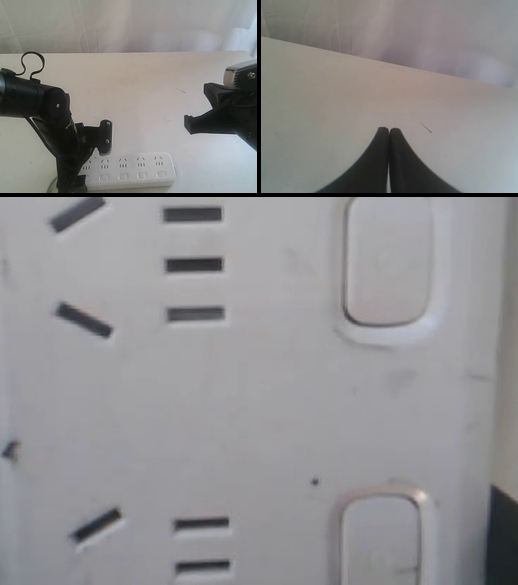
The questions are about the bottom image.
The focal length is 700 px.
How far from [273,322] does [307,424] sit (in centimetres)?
1.2

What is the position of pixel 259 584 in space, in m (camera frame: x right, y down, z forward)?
(0.000, 0.023, 0.084)

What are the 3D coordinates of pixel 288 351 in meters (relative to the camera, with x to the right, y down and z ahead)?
(0.003, -0.004, 0.070)

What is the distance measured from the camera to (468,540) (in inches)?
3.16

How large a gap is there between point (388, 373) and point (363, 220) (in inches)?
0.63

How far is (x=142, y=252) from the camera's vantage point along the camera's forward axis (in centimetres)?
6.5

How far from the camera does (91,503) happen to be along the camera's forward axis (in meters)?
0.074

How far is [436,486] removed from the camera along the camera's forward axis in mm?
77

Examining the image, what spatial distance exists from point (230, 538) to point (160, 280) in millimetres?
29

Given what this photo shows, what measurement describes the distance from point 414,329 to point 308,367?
0.011 metres

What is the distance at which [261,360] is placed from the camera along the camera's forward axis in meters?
0.070

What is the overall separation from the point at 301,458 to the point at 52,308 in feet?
0.099

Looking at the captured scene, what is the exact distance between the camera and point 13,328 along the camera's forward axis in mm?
67

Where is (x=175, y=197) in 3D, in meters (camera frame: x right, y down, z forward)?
(-0.008, -0.018, 0.064)

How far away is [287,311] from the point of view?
0.227 ft

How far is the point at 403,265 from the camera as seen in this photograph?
0.232ft

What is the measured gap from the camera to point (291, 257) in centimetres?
6.8
